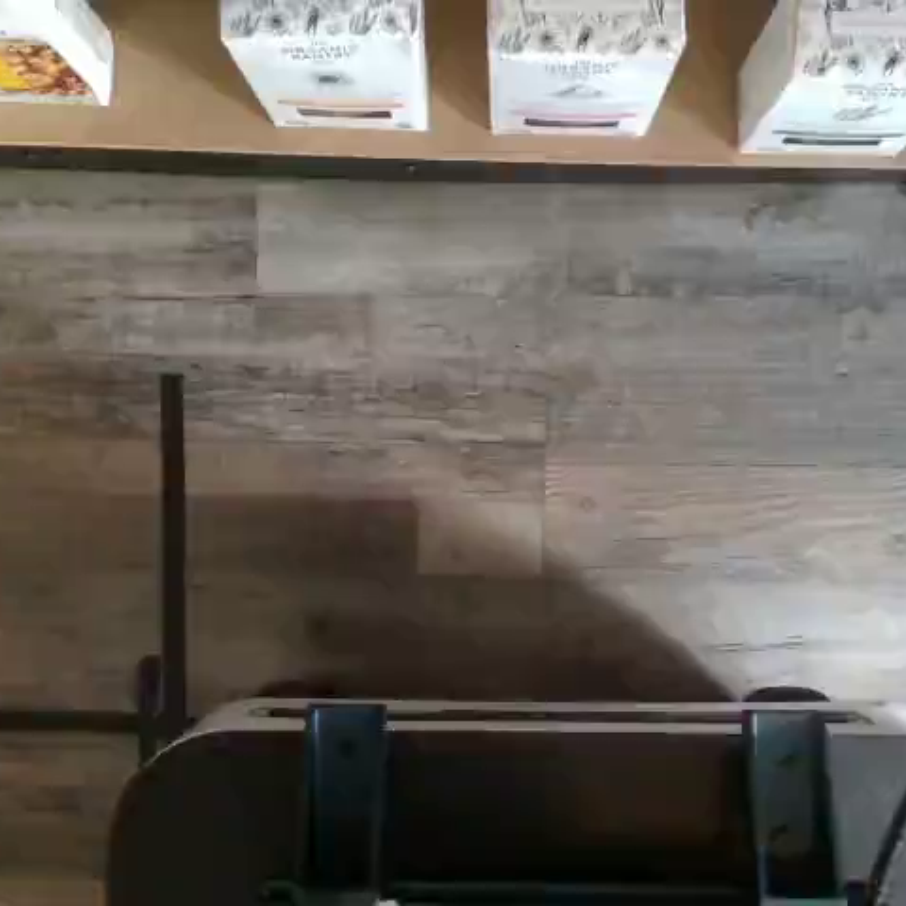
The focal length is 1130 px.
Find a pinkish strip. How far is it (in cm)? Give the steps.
Pixel: (584, 65)
Endpoints: (489, 68), (674, 68)
Span in pixels = 674 - 489 = 185 px
Actual span ≈ 11.8 cm
Distance = focal length × actual span / span in pixels = 1130 × 11.8 / 185 = 72.1 cm
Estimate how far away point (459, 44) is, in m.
0.888
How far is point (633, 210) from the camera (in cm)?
96.1
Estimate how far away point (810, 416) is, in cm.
95.5
